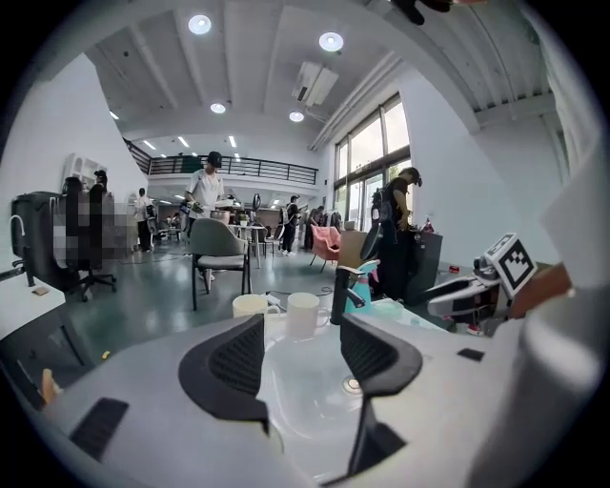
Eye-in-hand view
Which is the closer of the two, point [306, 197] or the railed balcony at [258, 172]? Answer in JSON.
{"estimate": "railed balcony at [258, 172]"}
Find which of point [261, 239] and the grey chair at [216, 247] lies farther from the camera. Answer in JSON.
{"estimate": "point [261, 239]"}
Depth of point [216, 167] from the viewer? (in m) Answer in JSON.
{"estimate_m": 1.446}
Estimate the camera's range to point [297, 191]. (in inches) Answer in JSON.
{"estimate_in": 238.6}
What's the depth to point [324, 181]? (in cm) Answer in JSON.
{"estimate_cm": 563.4}
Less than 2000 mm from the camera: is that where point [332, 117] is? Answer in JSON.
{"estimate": false}
